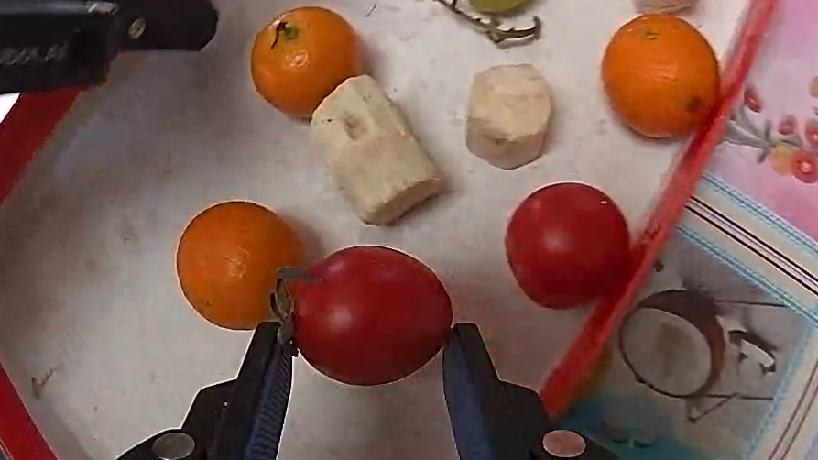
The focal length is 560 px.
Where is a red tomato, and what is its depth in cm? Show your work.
Location: (371, 317)
Opposite edges: (294, 322), (451, 307)
Size in pixels = √((451 - 294)² + (322 - 307)²) = 158 px
Real size ≈ 3.3 cm
Distance from the camera = focal length × real size / size in pixels = 560 × 3.3 / 158 = 11.7 cm
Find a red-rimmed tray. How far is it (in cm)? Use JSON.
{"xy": [81, 346], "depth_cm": 17.5}
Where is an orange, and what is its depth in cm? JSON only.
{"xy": [660, 69], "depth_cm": 13.6}
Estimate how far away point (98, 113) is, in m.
0.212
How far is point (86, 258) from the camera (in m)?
0.188
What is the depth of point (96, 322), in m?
0.178
